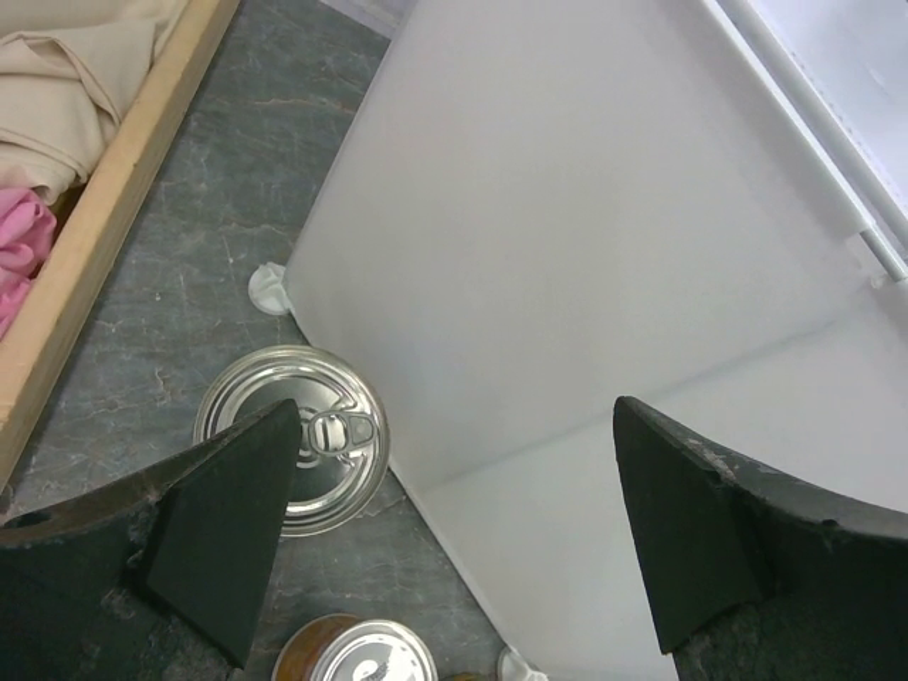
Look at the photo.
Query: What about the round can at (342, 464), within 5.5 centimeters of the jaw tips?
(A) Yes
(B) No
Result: (B) No
